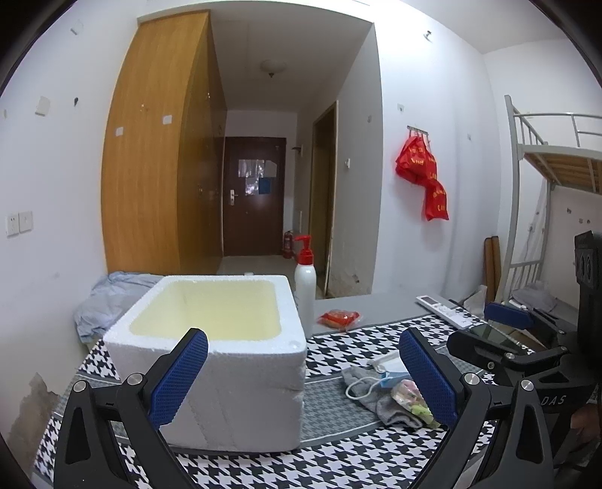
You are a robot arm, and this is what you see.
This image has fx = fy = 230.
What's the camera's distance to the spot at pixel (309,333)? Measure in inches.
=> 17.3 inches
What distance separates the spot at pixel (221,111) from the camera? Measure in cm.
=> 255.0 centimeters
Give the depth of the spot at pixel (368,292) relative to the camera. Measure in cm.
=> 160.2 centimeters
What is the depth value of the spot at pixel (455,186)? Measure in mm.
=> 1509 millimeters
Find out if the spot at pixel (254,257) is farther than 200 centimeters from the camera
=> yes
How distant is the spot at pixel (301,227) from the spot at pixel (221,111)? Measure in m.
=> 2.078 meters
